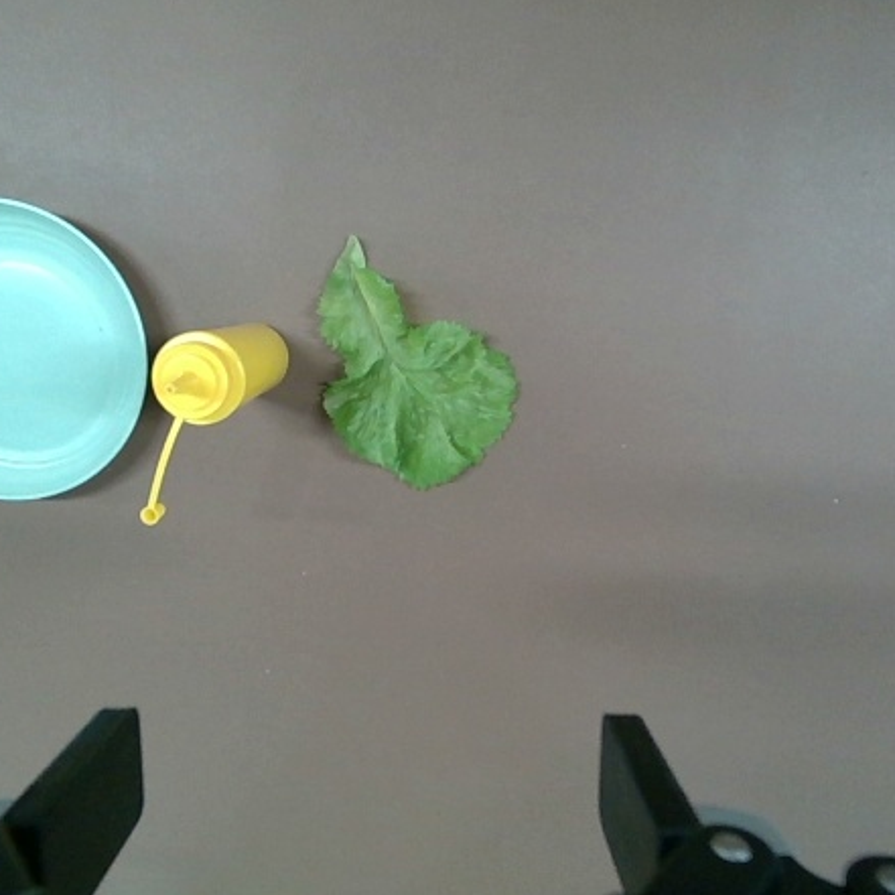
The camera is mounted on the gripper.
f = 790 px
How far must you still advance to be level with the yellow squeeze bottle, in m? 0.235
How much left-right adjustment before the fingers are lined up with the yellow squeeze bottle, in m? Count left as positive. 0.095
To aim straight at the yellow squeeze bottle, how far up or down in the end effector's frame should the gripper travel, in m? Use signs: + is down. -0.069
